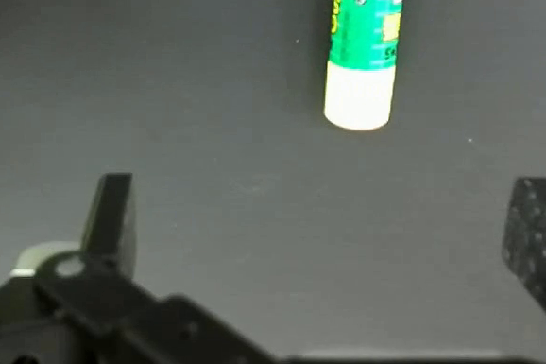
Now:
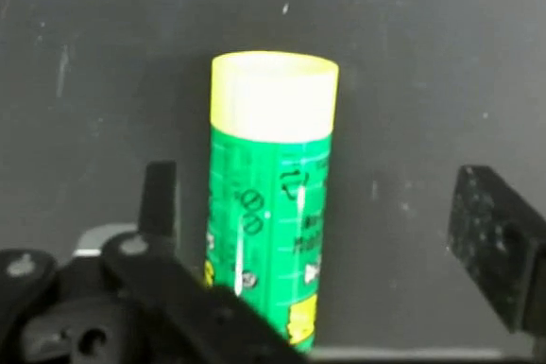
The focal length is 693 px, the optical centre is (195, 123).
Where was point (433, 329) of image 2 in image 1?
[473, 52]
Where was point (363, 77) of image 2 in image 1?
out of view
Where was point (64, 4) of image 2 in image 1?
out of view
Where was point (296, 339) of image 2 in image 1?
[387, 37]
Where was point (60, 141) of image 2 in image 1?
out of view
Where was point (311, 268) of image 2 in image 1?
out of view
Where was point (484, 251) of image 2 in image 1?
on the gripper
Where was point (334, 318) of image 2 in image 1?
[410, 44]
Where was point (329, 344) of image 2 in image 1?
[406, 62]
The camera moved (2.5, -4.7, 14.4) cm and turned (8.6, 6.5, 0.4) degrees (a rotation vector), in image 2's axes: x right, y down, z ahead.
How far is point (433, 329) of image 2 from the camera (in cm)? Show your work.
In image 1: (473, 52)
Lens distortion: small
Corrected for the turn = (473, 52) rotated by (-8.6, -6.5, -0.4) degrees = (384, 156)
Shift in y = 156 - 329 = -173 px
Pixels from centre = 156 - 123 = 33 px
Depth = (focal length * move down - pixels from centre * move ahead) / shift = (693 * (-4.7) - 33 * 14.4) / (-173) = (-3257.1 - 475.2) / (-173) = -3732.3 / (-173) = 21.6 cm
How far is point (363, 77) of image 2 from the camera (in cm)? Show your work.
In image 1: out of view, so can't triangulate
Estimated depth ≈ 19.0 cm
